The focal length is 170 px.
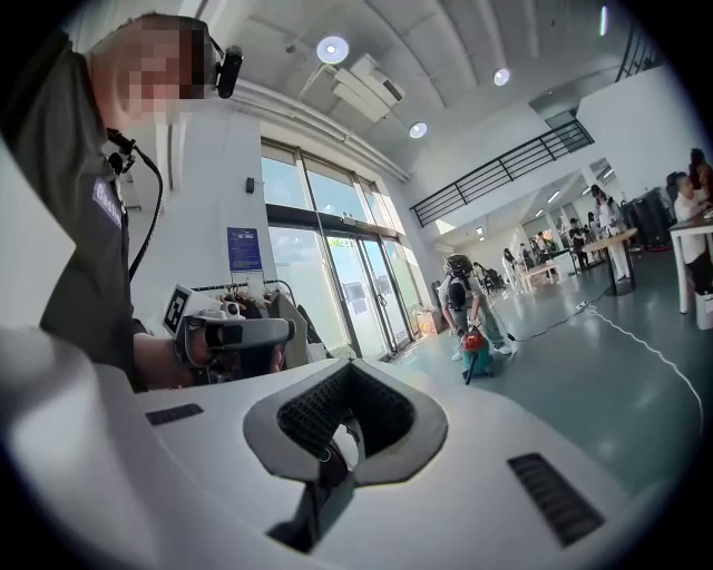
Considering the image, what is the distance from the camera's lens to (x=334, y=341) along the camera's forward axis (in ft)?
7.453

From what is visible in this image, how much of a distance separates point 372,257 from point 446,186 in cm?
364.4

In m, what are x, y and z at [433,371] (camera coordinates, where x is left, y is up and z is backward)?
(-1.065, -1.205, -1.931)

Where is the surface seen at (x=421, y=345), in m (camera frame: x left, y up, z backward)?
(-1.346, -1.291, -3.041)

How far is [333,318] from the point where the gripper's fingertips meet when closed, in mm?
2350

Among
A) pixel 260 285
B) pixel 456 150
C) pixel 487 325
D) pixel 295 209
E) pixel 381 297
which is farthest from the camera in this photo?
pixel 456 150

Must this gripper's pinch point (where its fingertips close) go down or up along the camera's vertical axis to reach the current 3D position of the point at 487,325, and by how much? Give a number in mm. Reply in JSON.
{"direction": "down", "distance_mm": 514}

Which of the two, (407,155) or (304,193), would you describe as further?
(407,155)

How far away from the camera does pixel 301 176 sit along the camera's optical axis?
277.8 centimetres

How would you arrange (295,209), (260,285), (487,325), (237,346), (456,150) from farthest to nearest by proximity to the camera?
(456,150) > (295,209) > (487,325) > (260,285) > (237,346)

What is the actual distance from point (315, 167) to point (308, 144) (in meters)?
0.555

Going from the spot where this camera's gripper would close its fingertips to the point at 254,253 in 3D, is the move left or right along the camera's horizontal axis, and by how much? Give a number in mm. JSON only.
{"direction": "left", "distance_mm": 972}

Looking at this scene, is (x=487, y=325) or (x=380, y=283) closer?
(x=487, y=325)

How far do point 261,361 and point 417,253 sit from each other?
183.50 inches

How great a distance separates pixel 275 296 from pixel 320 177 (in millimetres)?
3112

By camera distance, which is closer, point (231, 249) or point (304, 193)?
point (231, 249)

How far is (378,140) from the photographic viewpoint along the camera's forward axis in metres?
4.506

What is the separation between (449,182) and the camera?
14.340 feet

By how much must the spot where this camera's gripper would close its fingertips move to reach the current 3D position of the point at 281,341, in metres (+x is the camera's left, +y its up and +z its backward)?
(0.076, -0.018, -0.074)

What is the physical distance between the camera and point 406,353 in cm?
291.1

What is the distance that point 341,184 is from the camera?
12.117 ft

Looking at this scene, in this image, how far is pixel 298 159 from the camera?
2845mm

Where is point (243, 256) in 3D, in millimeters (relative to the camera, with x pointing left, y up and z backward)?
(1049, 225, -1435)

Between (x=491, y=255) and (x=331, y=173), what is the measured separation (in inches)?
334.89

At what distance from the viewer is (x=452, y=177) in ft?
14.051

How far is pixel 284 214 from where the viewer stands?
2198mm

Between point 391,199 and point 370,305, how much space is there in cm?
325.8
